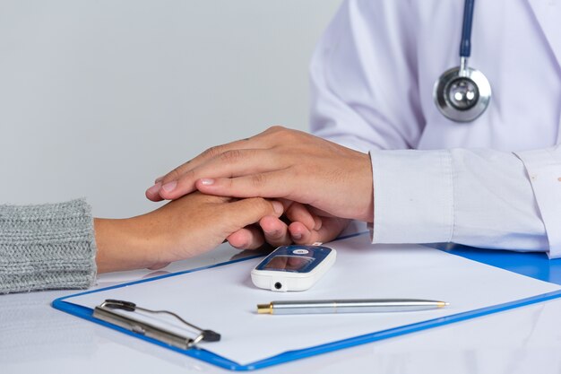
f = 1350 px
distance from the silver pen near 349,306 to the metal clipboard clip near 150,327, in centimeters?
~13.2 centimeters
Find out if the silver pen near 349,306 is farther than 40 centimeters from the camera
yes
From the camera, how far is the stethoscope chest piece near 461,93, in centimeters?
~121.9 centimeters
Please give distance of the stethoscope chest piece near 461,93 from pixel 445,40. (Unit: centimeters)
~6.8 centimeters
Can you tell how far the metal clipboard clip near 150,327 is from the camera, in centimeters?
~86.9 centimeters
I'd like the distance from the camera to pixel 55,235. (Unit: centimeters)
~98.5 centimeters
Could you estimate how far pixel 472,273 is from the camera, in centimeters?
~99.0 centimeters
Length of the straight line joining pixel 55,235 and pixel 472,273, in centimeters?
~30.6 centimeters
